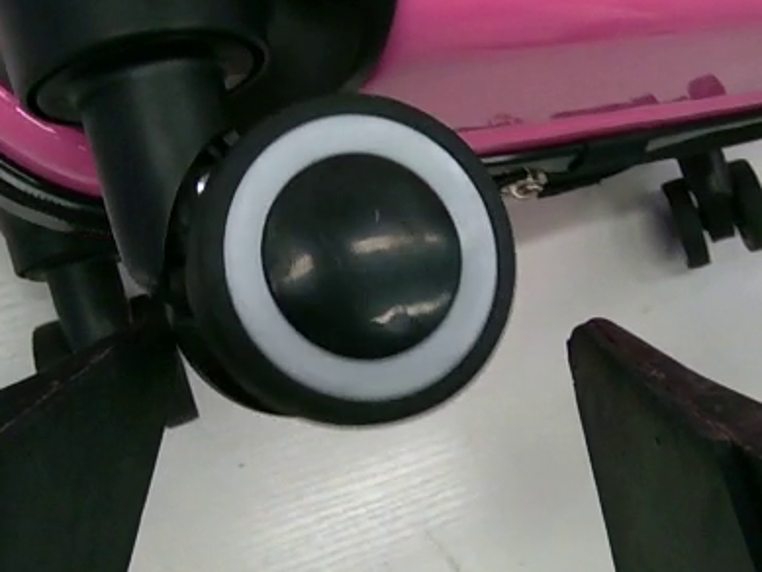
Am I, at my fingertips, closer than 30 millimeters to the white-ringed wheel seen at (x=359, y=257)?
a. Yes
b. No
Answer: b
